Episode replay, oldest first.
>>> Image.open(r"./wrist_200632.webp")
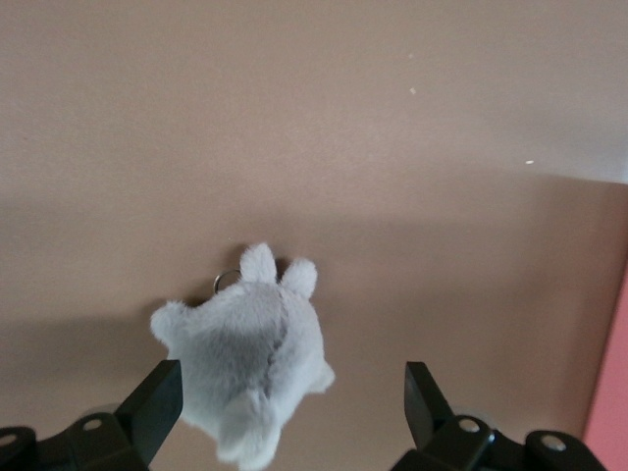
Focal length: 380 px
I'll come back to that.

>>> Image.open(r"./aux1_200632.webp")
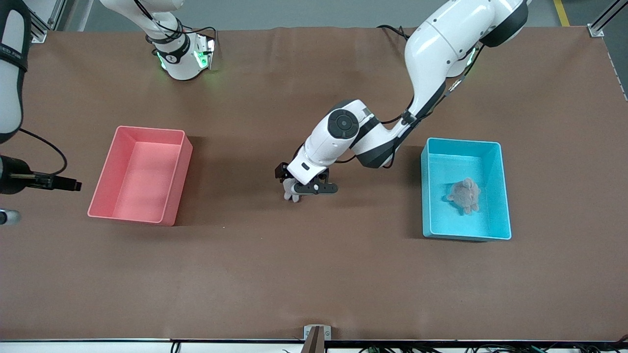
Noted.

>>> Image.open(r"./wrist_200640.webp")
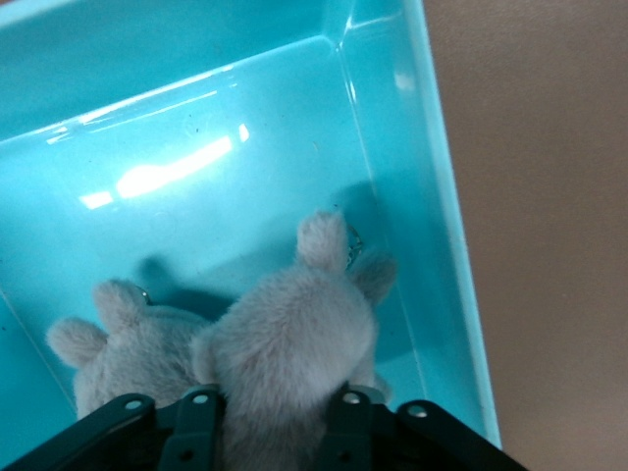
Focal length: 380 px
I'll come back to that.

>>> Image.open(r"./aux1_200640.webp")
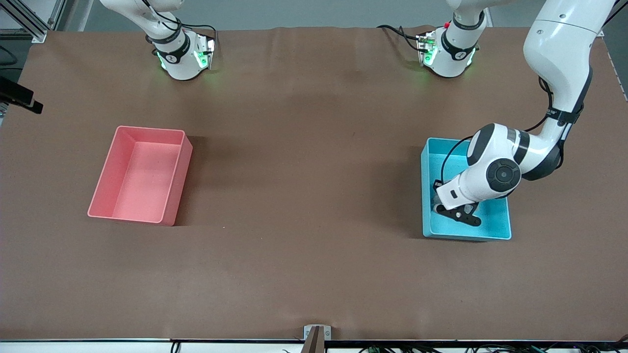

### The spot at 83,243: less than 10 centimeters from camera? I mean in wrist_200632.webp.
Nope.

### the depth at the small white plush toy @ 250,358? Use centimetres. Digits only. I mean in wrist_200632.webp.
19.7

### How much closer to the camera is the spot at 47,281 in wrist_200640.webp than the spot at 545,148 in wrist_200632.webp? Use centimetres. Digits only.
11.3

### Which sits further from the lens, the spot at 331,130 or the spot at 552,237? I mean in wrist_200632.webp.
spot at 552,237

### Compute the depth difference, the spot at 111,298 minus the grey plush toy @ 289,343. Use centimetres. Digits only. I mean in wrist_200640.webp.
7.4

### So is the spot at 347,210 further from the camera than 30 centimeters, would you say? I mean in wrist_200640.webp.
Nope.

